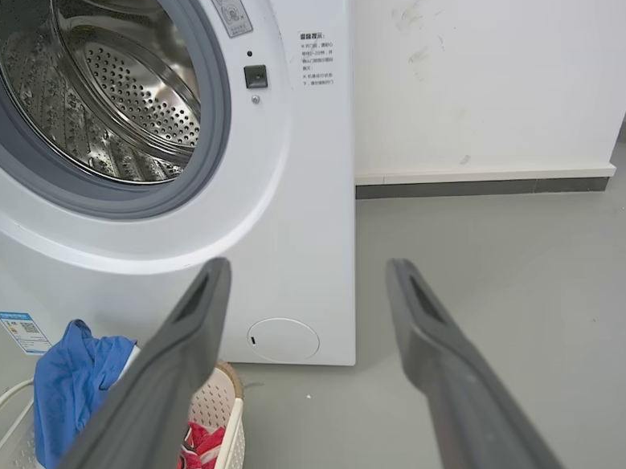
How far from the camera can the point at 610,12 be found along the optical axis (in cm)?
86.4

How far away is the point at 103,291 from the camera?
589 millimetres

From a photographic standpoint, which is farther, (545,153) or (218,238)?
(545,153)

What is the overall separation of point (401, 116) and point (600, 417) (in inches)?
29.25

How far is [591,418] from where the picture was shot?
585 millimetres

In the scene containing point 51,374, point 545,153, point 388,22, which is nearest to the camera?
point 51,374

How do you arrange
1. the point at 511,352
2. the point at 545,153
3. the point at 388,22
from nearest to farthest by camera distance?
1. the point at 511,352
2. the point at 388,22
3. the point at 545,153

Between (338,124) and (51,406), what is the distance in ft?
1.67

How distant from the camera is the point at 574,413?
1.940 ft

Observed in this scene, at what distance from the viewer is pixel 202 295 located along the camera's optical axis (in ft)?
0.32

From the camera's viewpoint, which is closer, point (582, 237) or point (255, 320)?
point (255, 320)

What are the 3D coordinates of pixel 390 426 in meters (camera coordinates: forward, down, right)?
(0.598, 0.295, 0.119)

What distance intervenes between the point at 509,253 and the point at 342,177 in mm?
630

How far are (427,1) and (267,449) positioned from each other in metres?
0.93

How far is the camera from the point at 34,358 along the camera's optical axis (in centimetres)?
74.7

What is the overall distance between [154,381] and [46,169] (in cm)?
57.5

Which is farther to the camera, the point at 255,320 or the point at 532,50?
the point at 532,50

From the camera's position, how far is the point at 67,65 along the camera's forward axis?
0.78 metres

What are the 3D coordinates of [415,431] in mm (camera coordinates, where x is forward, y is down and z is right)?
(588, 297, 154)

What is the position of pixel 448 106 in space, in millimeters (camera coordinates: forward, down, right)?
(988, -314, 329)

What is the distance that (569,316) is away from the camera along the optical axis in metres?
0.75

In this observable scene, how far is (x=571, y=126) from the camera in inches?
39.41

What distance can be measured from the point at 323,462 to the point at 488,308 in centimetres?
43.7
